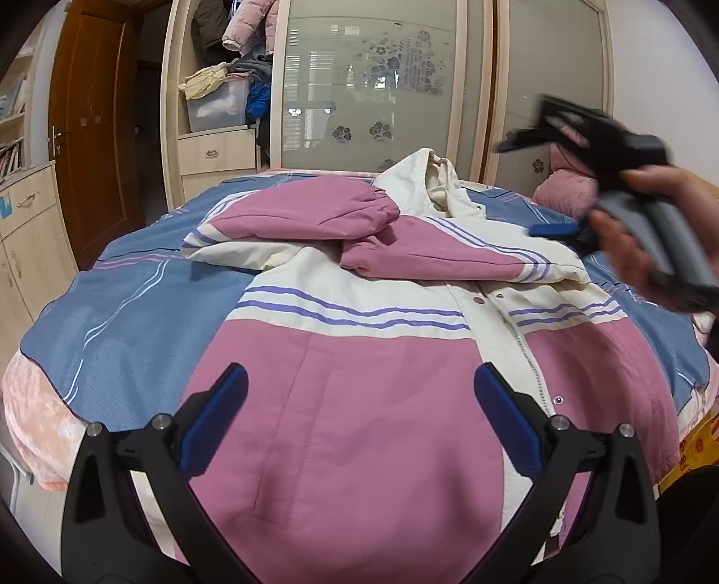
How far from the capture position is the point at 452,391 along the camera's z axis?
191 mm

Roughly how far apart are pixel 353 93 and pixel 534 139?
1.040m

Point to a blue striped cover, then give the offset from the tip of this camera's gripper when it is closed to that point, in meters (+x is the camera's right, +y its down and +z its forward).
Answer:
(135,292), offset (-0.291, -0.027, 0.141)

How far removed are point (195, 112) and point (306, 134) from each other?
61.4 cm

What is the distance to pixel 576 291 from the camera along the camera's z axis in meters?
0.328

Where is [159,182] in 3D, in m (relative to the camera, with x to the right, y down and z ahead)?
(-2.034, -1.060, 2.108)

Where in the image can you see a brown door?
[93,126]

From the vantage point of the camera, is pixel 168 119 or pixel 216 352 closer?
pixel 216 352

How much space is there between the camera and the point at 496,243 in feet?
1.274

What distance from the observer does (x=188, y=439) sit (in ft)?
0.201

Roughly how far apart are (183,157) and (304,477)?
1.470 meters

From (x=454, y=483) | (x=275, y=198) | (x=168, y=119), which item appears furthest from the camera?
(x=168, y=119)

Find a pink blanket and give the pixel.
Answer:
(36, 413)

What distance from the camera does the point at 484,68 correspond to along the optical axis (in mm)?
868

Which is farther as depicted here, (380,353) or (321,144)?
(321,144)

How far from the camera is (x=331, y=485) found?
13.8cm

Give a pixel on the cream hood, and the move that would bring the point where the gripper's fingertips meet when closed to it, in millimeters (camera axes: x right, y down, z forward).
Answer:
(427, 180), offset (157, -282, 466)

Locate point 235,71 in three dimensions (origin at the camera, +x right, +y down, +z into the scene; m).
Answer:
(-0.572, -0.990, 0.881)

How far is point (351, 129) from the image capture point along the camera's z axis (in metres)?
1.030

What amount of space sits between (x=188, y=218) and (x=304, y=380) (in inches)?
18.79

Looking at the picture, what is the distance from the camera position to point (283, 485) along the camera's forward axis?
134 millimetres
